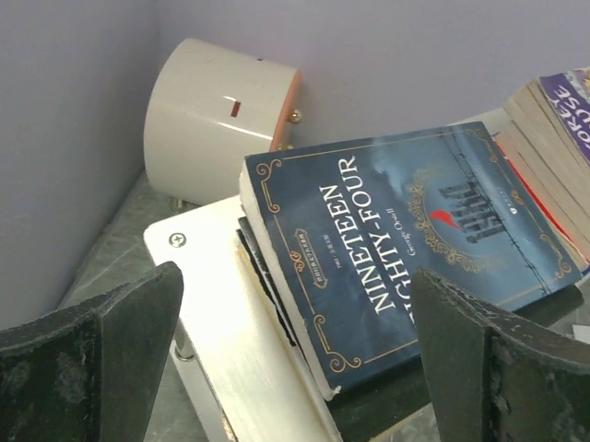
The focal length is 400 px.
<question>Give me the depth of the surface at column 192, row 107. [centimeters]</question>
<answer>51.6 cm</answer>
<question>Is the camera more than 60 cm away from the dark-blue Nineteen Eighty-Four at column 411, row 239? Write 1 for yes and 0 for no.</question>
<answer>0</answer>
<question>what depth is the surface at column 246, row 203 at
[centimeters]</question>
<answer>25.7 cm</answer>
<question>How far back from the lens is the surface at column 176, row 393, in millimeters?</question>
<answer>541 mm</answer>
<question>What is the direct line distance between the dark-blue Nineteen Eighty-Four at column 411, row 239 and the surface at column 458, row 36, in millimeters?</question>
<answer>410 mm</answer>
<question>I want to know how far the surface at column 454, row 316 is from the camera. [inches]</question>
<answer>4.0 in</answer>
